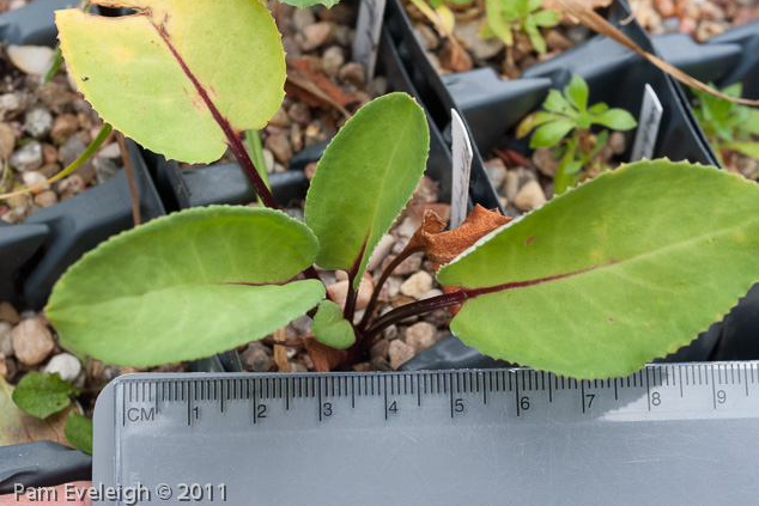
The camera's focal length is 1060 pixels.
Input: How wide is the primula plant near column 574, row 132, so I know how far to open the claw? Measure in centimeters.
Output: 2.2 centimeters
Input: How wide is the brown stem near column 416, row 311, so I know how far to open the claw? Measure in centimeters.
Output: 0.2 centimeters
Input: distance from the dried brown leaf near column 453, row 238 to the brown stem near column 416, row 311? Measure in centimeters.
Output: 1.3 centimeters
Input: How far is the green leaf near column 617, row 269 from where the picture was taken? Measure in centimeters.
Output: 14.9 centimeters
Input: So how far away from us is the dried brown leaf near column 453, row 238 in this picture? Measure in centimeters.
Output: 16.8 centimeters
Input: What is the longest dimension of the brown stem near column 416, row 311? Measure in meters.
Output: 0.018 meters
